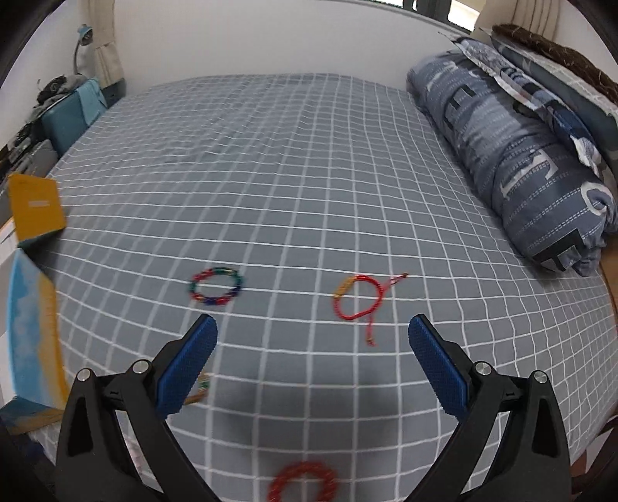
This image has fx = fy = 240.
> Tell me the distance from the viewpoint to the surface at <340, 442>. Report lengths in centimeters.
18.1 centimeters
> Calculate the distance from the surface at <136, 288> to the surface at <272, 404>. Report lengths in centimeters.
23.6 centimeters
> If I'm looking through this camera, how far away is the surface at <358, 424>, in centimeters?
19.4 centimeters
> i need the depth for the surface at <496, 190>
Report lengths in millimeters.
403 millimeters
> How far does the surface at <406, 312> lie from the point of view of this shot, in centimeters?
27.6 centimeters
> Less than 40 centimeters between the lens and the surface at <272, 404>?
yes
